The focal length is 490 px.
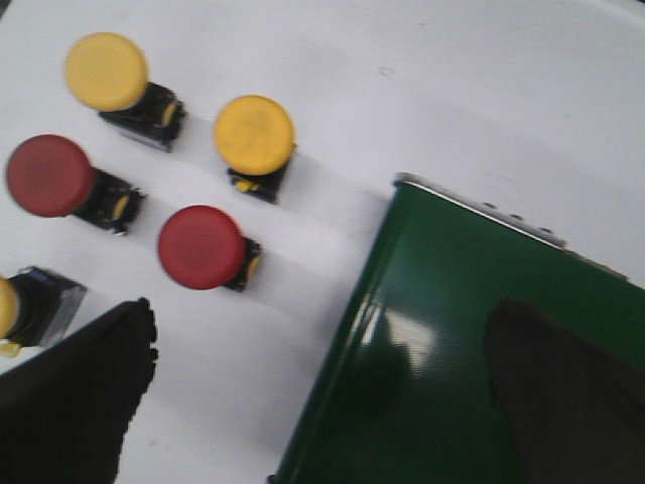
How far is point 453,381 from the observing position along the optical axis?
0.727ft

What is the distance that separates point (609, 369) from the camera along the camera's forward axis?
0.08 m

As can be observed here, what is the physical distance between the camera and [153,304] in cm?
28.9

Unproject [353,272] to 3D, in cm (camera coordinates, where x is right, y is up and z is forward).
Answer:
(1.8, -3.2, 29.5)

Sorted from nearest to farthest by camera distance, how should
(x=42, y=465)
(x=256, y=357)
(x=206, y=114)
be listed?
(x=42, y=465) < (x=256, y=357) < (x=206, y=114)

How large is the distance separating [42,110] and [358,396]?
9.91 inches

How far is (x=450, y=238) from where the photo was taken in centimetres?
23.1

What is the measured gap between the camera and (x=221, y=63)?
313 millimetres

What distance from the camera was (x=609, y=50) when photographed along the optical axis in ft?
1.06

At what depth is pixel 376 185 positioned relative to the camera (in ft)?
1.00

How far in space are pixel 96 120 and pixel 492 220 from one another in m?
0.24

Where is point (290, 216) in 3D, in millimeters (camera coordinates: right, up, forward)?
(-20, 2, 299)

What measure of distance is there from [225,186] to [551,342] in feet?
0.77

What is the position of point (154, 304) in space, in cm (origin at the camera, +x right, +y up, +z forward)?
(-9.8, -4.9, 28.9)

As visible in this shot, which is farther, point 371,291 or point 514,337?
point 371,291

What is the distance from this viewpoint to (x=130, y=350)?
0.345 feet

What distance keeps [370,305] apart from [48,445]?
0.16 metres

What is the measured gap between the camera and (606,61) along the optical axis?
32.1 cm

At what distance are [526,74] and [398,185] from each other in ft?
0.47

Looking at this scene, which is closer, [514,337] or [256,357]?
[514,337]

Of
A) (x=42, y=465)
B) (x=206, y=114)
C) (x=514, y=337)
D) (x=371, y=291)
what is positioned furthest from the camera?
(x=206, y=114)

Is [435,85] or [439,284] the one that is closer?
[439,284]

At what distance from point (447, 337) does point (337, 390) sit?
55 mm
